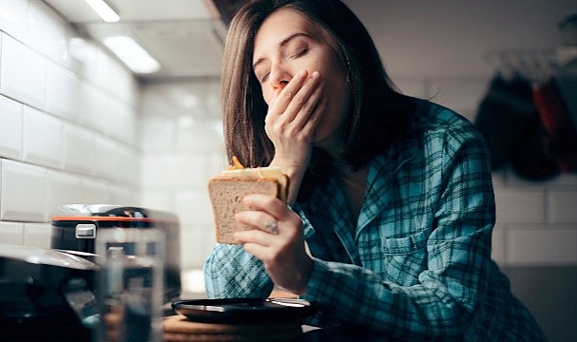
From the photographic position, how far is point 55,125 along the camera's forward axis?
1.41 metres

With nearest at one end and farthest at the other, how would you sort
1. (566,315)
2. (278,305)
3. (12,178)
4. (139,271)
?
1. (139,271)
2. (278,305)
3. (12,178)
4. (566,315)

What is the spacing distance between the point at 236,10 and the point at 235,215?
0.61 metres

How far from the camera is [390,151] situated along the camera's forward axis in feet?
4.11

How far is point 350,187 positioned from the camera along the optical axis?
131 cm

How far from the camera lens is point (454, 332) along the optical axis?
1.03 metres

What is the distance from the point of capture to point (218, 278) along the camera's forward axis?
124 cm

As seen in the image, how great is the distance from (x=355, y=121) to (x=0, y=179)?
24.6 inches

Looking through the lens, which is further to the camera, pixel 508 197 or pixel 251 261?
pixel 508 197

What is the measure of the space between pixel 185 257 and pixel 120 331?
1.03 m

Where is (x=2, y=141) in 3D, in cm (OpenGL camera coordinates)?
(-48, 5, -118)

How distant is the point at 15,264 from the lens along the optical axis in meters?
0.83

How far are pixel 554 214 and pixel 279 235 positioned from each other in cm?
120

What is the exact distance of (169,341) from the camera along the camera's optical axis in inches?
31.8

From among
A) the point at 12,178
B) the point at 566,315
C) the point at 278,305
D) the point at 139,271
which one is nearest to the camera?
the point at 139,271

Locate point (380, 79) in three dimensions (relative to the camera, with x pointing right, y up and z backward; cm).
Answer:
(17, 17, -135)

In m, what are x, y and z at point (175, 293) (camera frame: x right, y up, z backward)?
(-0.24, -0.26, -1.50)

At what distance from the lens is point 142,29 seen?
1.50 meters

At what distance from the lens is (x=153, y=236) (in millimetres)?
829

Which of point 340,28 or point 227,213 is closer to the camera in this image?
point 227,213

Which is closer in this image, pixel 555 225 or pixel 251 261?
pixel 251 261

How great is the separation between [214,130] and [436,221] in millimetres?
863

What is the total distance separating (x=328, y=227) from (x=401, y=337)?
0.31 m
